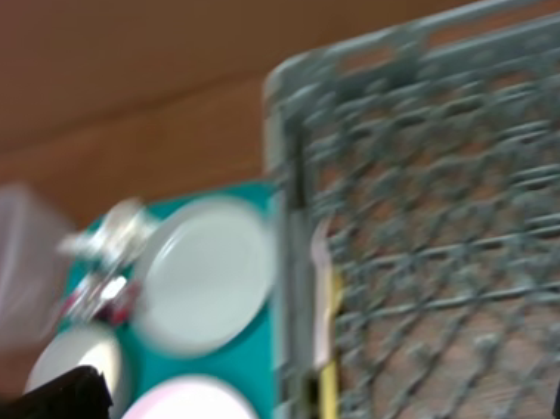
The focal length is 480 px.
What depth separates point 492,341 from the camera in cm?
40.5

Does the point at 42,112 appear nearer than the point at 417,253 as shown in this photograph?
No

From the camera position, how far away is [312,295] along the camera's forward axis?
46.1 centimetres

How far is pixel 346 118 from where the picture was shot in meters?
0.565

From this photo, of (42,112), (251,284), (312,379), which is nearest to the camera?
(312,379)

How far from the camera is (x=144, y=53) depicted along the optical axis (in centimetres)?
67.2

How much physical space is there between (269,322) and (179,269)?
143 millimetres

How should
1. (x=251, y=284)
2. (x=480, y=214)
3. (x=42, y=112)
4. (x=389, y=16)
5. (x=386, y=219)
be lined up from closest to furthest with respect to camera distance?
(x=480, y=214), (x=386, y=219), (x=251, y=284), (x=389, y=16), (x=42, y=112)

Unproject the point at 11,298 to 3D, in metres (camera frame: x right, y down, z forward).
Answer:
(-0.302, 0.102, 0.575)

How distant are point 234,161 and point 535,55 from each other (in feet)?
1.245

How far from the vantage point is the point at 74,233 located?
2.303ft

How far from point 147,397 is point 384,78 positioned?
17.04 inches

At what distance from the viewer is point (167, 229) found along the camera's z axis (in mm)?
611

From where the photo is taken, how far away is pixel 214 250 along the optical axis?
0.584 meters

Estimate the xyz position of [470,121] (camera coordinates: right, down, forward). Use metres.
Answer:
(0.207, -0.096, 0.503)

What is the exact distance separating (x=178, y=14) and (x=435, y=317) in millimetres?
471

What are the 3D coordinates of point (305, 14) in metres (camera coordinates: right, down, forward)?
(0.033, -0.246, 0.606)

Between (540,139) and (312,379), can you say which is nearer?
(312,379)

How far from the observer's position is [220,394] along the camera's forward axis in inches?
19.20

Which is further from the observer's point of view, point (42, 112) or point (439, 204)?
point (42, 112)

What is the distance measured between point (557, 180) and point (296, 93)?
0.290 meters

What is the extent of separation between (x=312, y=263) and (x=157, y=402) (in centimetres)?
22.0

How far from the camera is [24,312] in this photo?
23.28 inches
